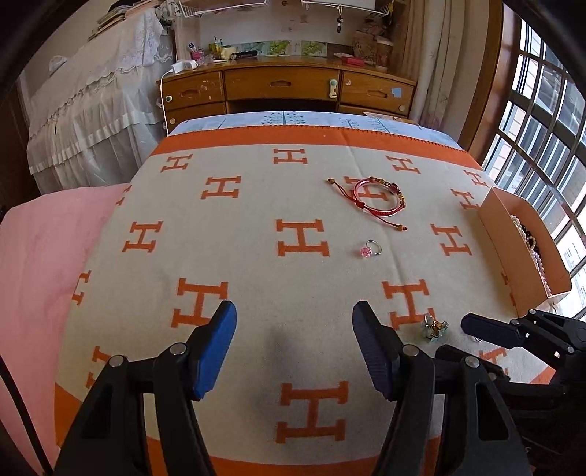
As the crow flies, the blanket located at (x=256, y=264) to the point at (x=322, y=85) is 910 millimeters.
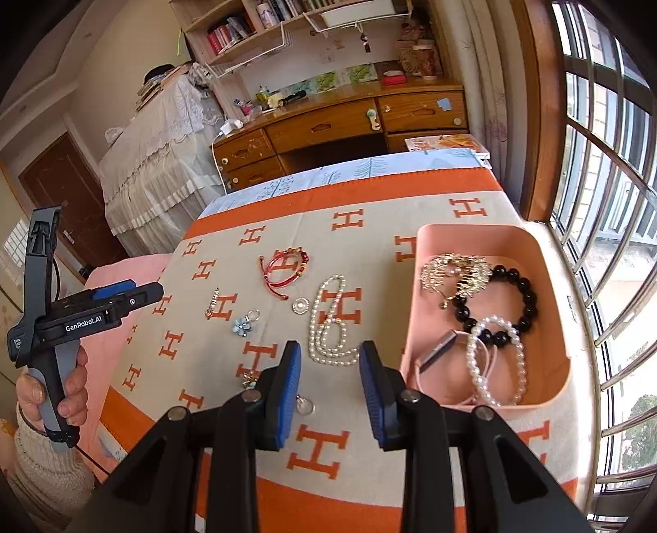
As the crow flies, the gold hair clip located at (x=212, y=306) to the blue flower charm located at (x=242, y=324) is 90 millimeters.
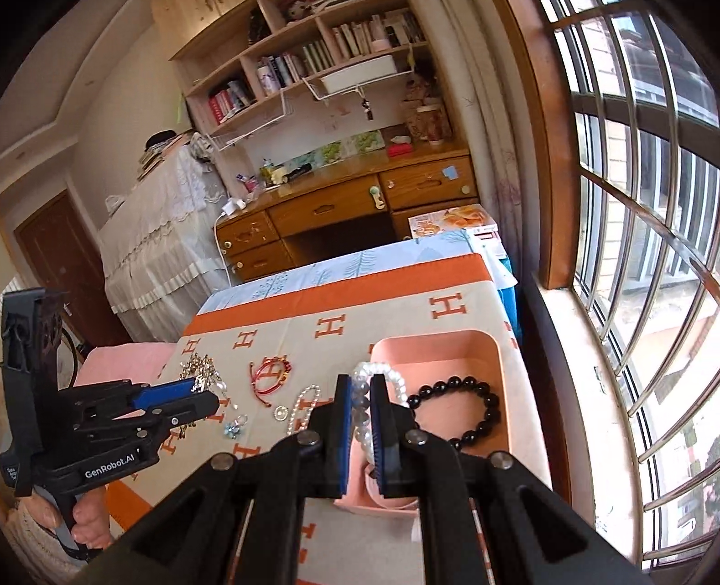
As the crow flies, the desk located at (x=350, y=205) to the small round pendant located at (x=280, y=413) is 875 millimeters.
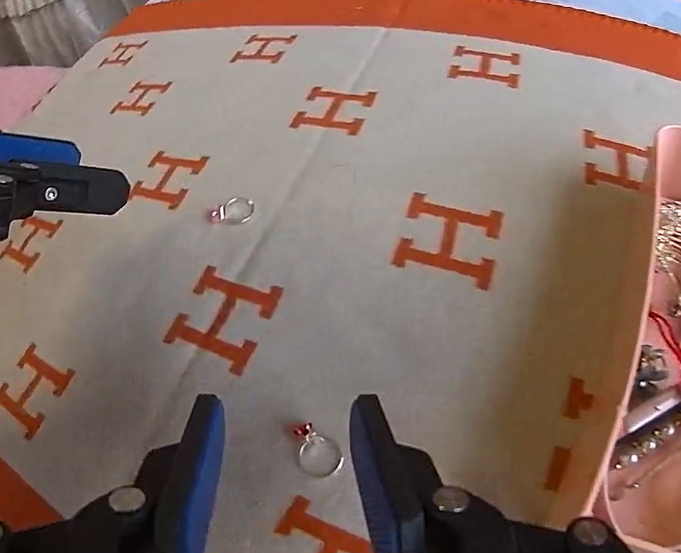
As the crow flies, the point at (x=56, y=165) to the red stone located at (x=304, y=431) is 138 millimeters.
